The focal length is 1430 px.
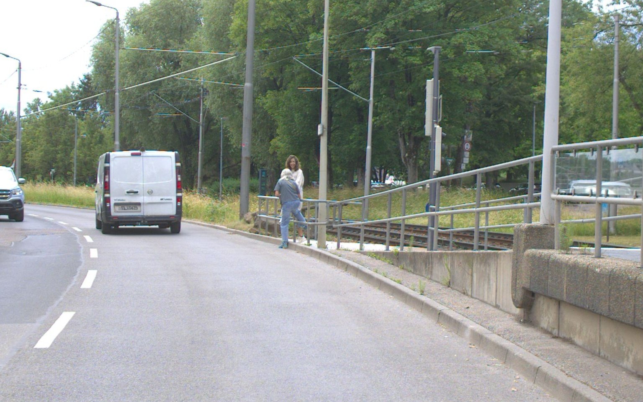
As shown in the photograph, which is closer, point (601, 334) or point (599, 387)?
point (599, 387)

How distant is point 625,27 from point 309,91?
108 ft

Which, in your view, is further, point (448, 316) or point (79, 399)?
point (448, 316)

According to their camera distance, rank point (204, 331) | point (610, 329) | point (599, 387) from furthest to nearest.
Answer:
point (204, 331) → point (610, 329) → point (599, 387)

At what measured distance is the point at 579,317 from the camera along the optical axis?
37.0ft

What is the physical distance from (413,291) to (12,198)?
3036 centimetres

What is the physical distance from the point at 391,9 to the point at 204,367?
2265 inches

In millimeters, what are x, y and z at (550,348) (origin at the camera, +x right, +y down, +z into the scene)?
(1812, 1158, 11395)

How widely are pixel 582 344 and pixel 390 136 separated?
2634 inches

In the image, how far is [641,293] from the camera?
9.27m

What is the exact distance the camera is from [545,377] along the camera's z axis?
398 inches

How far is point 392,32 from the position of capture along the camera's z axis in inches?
2652

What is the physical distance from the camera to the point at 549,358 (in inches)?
425

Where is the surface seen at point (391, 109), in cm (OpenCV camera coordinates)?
(376, -486, 7718)

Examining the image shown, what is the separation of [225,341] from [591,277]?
12.1 feet

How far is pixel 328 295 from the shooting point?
17756mm

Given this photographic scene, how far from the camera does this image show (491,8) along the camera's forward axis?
226 ft

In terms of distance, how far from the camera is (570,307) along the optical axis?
11.2m

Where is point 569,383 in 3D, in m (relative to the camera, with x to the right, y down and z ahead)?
(1.67, 1.22, 9.66)

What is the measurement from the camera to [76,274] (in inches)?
805

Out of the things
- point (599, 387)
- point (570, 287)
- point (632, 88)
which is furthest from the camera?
point (632, 88)

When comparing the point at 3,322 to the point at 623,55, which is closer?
the point at 3,322

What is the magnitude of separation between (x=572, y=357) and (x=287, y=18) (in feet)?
219
